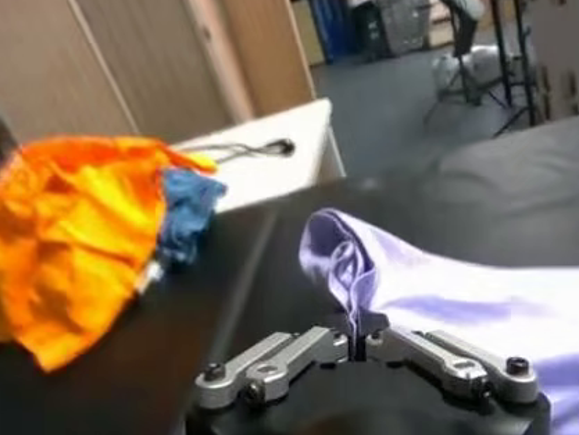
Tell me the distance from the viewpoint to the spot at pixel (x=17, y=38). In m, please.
about 1.92 metres

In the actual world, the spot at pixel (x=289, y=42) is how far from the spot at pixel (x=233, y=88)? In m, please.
about 0.30 metres

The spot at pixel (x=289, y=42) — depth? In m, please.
about 1.93 metres

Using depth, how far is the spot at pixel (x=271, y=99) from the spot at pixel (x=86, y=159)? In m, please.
about 1.68 metres

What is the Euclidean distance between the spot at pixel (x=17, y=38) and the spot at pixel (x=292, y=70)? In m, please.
about 1.11 metres

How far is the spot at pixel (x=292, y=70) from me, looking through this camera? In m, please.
about 2.02 metres

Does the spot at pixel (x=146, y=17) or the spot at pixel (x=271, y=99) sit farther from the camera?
the spot at pixel (x=271, y=99)

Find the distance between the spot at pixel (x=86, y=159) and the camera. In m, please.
about 0.62 metres

